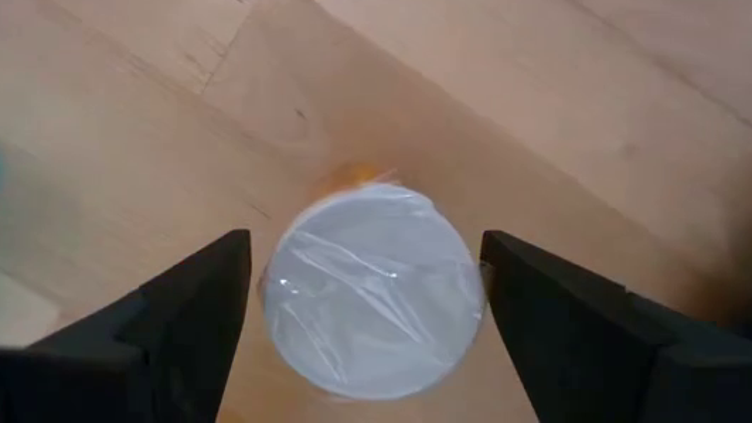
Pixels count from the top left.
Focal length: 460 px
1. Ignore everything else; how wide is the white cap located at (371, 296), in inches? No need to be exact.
2 in.
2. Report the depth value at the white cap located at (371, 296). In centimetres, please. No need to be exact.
9 cm.
